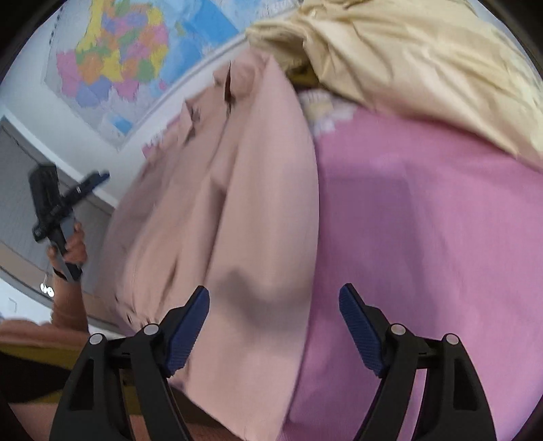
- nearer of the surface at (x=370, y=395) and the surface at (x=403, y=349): the surface at (x=403, y=349)
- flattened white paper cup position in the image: not in this picture
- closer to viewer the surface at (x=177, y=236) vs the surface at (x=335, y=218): the surface at (x=335, y=218)
